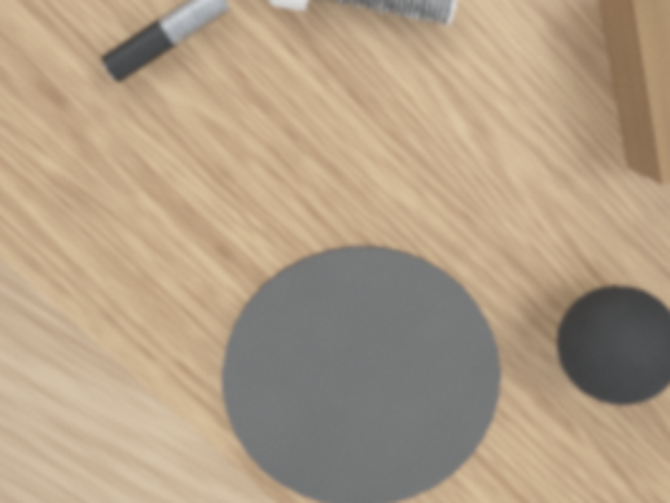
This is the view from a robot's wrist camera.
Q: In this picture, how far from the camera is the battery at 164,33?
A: Looks like 28.5 cm.
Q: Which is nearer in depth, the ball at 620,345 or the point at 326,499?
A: The ball at 620,345 is nearer the lens.
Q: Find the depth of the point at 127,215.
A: Roughly 30.9 cm from the viewpoint.
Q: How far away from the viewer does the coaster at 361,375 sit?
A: The depth is 32.3 cm.
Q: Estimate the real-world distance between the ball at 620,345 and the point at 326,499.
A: Around 12.0 cm.
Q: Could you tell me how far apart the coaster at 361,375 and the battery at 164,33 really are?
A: Best guess: 13.5 cm.
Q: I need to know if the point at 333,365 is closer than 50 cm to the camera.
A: yes
